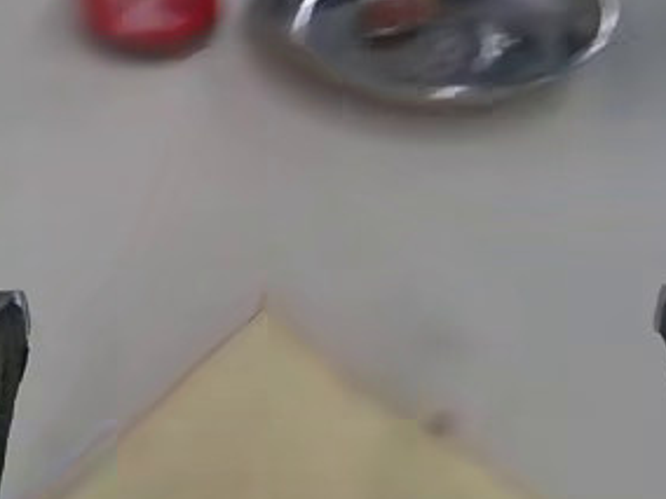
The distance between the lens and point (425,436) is 23.4 cm.
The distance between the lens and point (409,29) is 37.8 cm.
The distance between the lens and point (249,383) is 24.4 cm.
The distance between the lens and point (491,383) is 25.9 cm.
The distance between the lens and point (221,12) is 37.4 cm.
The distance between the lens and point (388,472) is 22.7 cm.
